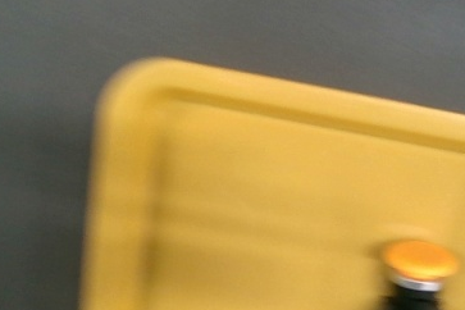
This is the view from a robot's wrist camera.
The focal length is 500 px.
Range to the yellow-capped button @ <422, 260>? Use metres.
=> I'd estimate 0.285 m.
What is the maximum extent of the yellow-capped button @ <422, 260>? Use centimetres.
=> It's 4.3 cm long.
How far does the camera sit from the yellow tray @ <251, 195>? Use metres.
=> I'd estimate 0.308 m.
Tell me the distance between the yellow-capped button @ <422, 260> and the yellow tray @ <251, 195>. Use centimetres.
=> It's about 10.8 cm.
